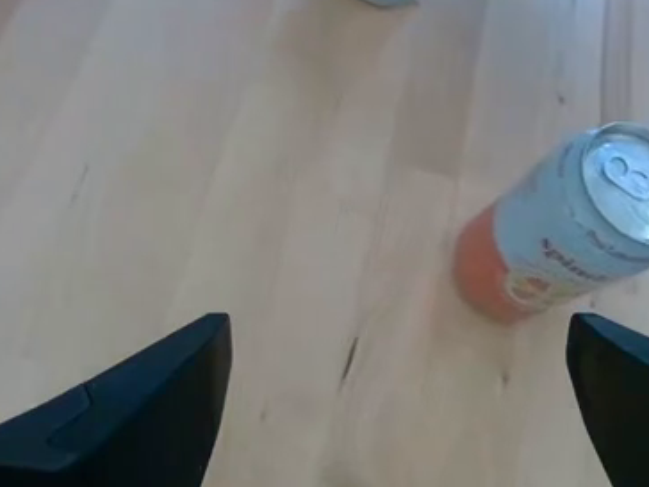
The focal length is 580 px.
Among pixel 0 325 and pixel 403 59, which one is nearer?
pixel 0 325

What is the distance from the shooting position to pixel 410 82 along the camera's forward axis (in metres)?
0.373

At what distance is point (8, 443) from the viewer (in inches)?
2.45

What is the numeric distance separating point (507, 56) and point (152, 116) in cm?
24.1

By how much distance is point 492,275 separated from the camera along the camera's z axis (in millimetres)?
293

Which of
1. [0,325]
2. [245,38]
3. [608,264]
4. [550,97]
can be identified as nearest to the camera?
[608,264]

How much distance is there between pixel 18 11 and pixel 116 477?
351 millimetres

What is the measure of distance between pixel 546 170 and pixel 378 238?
0.112 m

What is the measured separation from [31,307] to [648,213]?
0.929 feet

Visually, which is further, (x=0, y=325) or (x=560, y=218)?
(x=0, y=325)

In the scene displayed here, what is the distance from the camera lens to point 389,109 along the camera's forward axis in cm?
36.3

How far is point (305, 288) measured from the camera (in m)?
0.315

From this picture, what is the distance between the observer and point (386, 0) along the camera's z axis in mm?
385

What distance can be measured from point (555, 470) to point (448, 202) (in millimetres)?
160

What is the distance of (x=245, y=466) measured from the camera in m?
0.281

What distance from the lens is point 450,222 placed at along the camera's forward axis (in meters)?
0.345

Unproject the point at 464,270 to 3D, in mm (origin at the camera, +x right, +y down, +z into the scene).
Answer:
(79, 15, 321)

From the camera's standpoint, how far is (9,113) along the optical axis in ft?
1.041

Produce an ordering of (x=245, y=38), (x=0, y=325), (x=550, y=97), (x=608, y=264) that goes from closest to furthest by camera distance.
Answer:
(x=608, y=264) → (x=0, y=325) → (x=245, y=38) → (x=550, y=97)

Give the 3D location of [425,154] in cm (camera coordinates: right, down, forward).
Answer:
(6.3, -5.5, 35.7)

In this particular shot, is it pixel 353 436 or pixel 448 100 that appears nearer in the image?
pixel 353 436

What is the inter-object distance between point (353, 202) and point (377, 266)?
0.133ft

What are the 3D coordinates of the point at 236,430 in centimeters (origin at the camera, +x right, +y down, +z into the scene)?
(-4.3, 9.2, 28.5)
